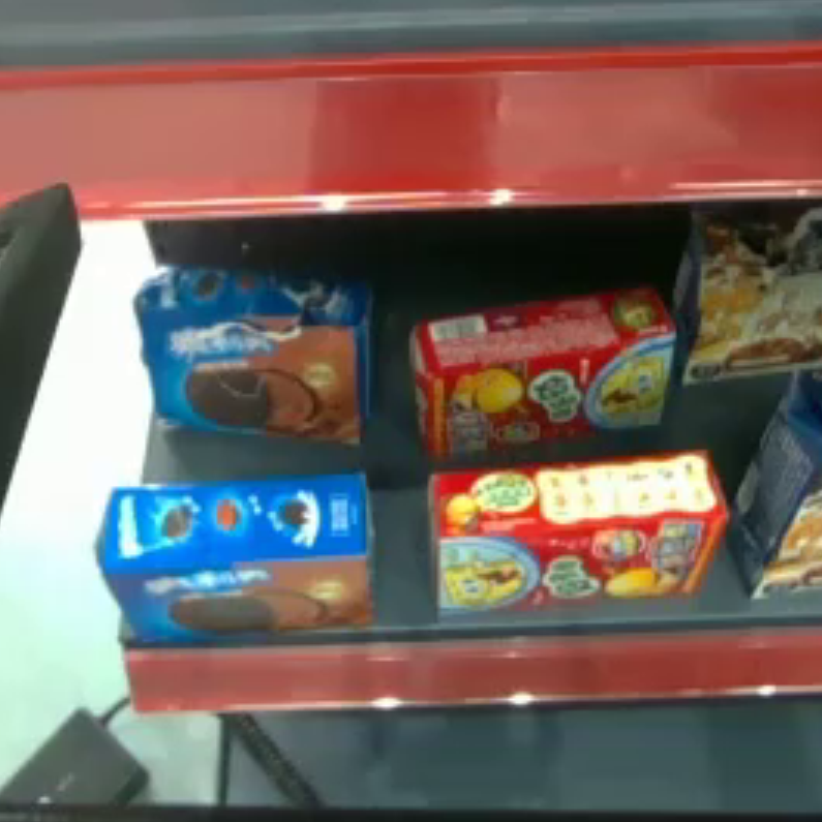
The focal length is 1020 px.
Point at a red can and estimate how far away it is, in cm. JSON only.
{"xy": [538, 370], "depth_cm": 58.3}
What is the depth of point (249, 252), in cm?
62.6
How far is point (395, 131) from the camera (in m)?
0.248
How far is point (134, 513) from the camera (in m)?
0.505
